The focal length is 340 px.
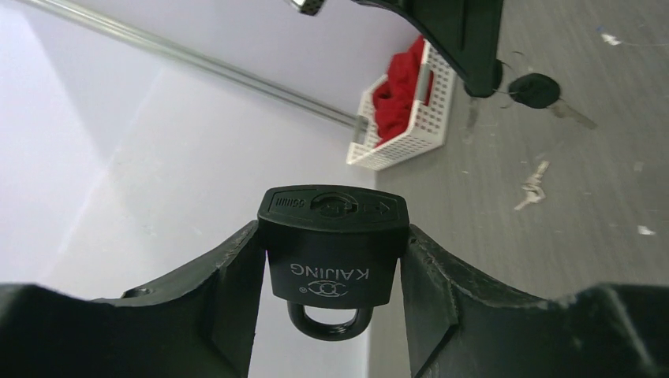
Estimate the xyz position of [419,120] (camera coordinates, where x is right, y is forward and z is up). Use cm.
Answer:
(15.5, 62.2, 13.0)

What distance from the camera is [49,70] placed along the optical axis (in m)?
0.707

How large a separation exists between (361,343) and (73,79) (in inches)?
32.53

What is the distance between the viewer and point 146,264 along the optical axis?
620 mm

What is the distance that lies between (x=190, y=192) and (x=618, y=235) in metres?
0.695

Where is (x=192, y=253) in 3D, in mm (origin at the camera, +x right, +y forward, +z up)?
(-276, 661, -122)

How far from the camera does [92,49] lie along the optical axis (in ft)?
2.514

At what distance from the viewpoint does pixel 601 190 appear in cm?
35.3

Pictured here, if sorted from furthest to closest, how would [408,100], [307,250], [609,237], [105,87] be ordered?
[105,87] > [408,100] > [609,237] > [307,250]

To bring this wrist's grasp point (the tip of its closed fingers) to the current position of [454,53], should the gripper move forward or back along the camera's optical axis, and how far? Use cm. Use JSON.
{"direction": "forward", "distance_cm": 8.1}

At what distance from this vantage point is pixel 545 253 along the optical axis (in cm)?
39.0

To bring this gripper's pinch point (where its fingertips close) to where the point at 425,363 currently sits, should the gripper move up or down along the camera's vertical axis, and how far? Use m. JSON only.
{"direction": "down", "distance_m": 0.031}

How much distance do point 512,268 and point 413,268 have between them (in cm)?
37.9

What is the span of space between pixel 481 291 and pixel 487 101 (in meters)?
0.565

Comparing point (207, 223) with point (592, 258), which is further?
point (207, 223)

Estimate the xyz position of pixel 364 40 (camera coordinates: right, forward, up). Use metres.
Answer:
(0.067, 0.766, 0.340)

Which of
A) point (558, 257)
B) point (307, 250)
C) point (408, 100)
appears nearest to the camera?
point (307, 250)

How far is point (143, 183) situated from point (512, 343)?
0.754 m

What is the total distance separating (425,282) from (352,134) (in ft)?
2.937

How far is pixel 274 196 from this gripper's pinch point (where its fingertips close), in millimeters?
31

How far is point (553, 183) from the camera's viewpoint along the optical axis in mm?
406

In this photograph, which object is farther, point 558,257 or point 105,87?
point 105,87

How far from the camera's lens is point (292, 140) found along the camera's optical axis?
0.874 metres

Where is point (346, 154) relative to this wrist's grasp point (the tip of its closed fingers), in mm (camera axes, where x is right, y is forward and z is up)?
(36, 778, 117)

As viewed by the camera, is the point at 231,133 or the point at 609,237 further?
the point at 231,133

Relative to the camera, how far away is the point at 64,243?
585 mm

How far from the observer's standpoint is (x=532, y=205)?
0.424 meters
